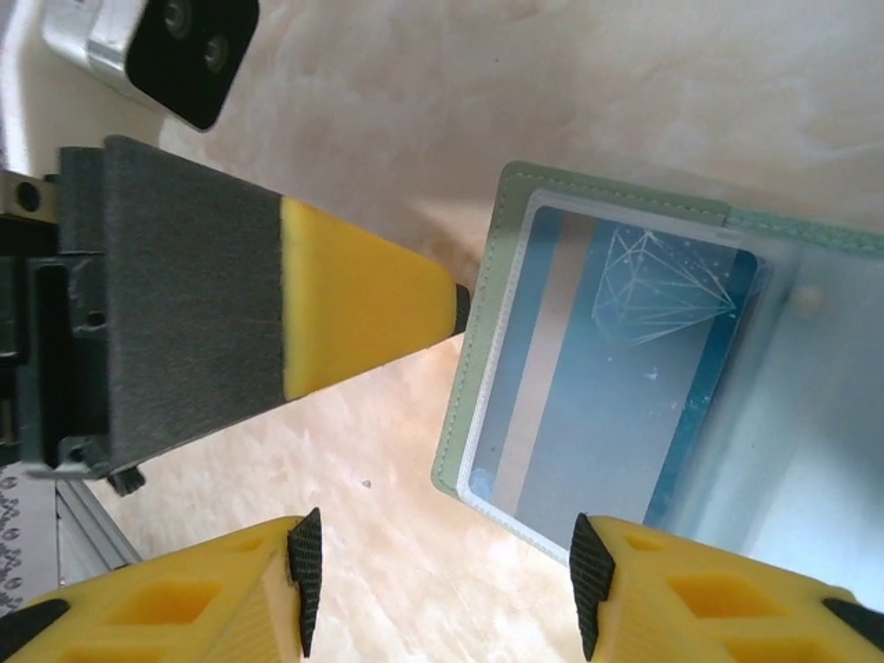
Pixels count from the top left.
Is the bluish card @ 622,346 at a distance of less than 5 cm from the tips of the gripper fingers? Yes or no? No
